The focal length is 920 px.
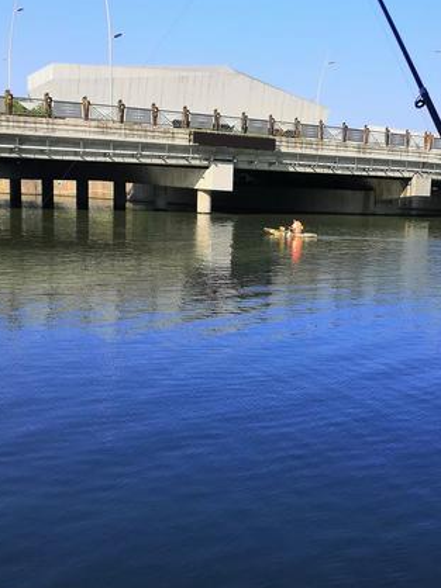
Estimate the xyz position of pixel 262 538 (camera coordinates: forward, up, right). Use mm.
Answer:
(8111, -2173, 373)

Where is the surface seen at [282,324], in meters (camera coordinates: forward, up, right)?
(19.57, -0.64, 1.32)

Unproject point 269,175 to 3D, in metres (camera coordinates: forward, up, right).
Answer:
(66.91, 8.53, 3.59)

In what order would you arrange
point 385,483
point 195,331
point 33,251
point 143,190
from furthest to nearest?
point 143,190
point 33,251
point 195,331
point 385,483

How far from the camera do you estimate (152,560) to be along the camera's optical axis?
7.62 meters

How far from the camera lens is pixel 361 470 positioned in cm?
995

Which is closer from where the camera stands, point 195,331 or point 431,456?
point 431,456

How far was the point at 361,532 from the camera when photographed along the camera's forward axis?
27.1 ft

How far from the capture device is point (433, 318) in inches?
836

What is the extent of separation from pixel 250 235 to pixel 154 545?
124 ft

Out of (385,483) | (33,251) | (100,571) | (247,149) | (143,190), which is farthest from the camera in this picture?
(143,190)

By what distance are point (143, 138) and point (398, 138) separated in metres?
19.2

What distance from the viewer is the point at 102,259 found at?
32487 mm

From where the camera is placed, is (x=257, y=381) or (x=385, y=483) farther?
(x=257, y=381)

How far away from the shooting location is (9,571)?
7410 mm

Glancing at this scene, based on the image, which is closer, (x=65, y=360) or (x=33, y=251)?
(x=65, y=360)

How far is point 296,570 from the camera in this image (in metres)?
7.45

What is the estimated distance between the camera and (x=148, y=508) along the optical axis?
878 cm

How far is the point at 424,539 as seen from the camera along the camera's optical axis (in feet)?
26.6

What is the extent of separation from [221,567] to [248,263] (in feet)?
82.4

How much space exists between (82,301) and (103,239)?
19381 millimetres

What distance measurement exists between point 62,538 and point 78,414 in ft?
12.9

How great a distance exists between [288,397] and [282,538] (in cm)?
509
